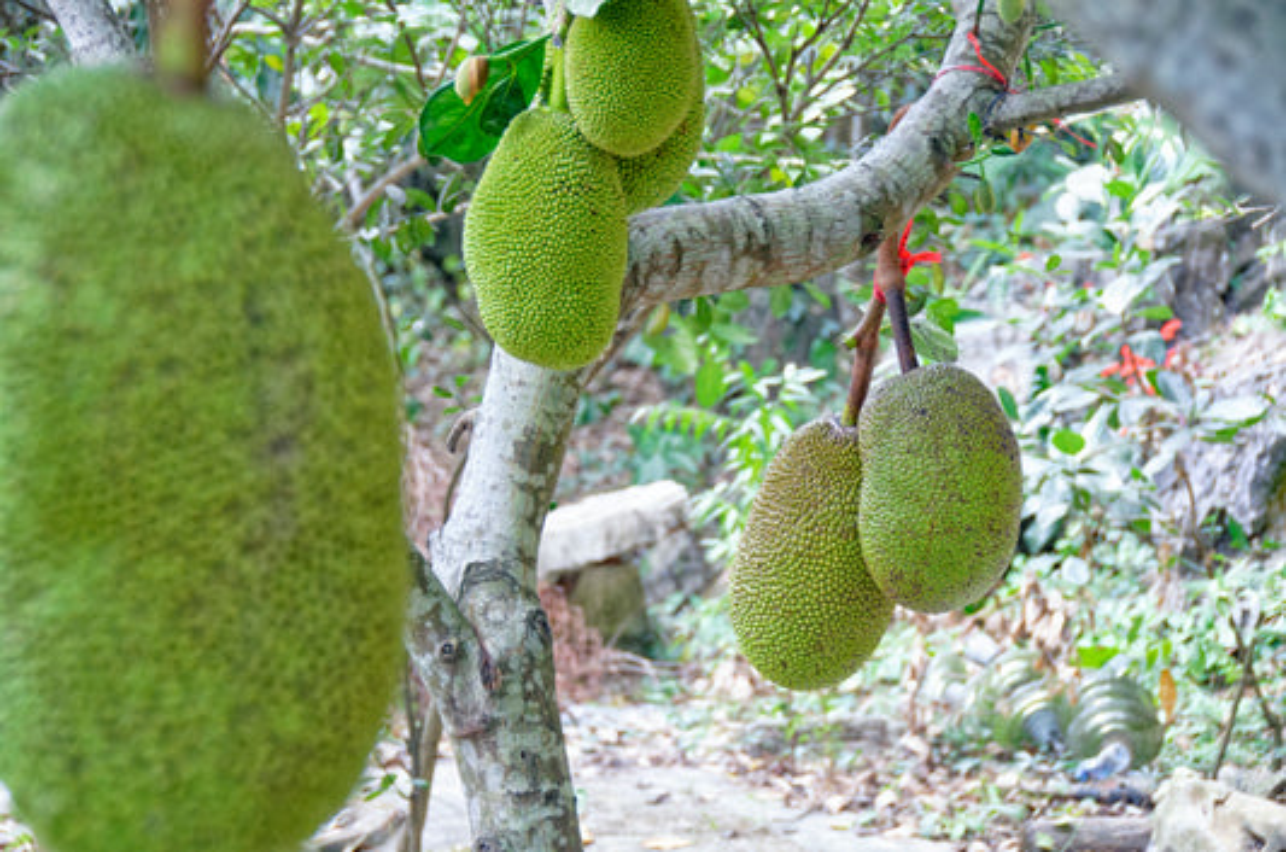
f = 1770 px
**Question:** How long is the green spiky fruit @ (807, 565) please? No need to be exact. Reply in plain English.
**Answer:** The real-world length of the green spiky fruit @ (807, 565) comes to approximately 0.3 m.

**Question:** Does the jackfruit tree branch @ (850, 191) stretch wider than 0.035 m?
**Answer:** Yes.

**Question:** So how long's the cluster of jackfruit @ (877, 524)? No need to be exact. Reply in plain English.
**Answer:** End to end, the cluster of jackfruit @ (877, 524) spans about 0.4 m.

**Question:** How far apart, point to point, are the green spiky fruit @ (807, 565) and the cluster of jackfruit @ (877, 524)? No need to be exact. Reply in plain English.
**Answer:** The cluster of jackfruit @ (877, 524) lies at a distance from the green spiky fruit @ (807, 565) of about 0.1 m.

